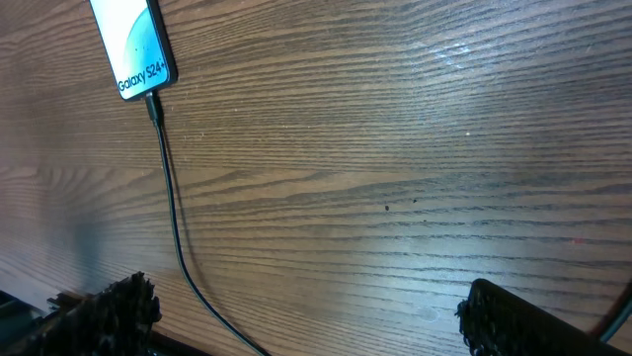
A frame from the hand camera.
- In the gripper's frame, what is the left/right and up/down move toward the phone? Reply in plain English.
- Move 14.9cm to the left and 7.6cm up.
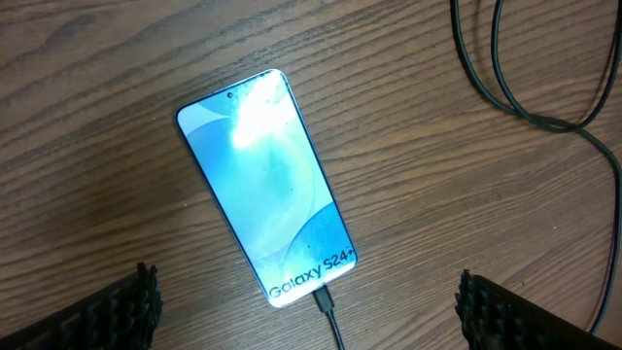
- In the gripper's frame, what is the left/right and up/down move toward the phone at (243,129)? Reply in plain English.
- Move 4.3cm to the left and 0.9cm up.
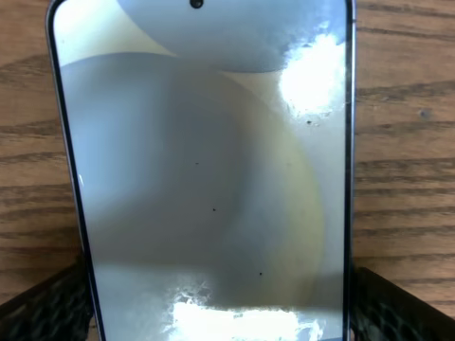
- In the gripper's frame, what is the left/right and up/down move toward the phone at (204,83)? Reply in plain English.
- Move 0.4cm to the left and 5.8cm up.
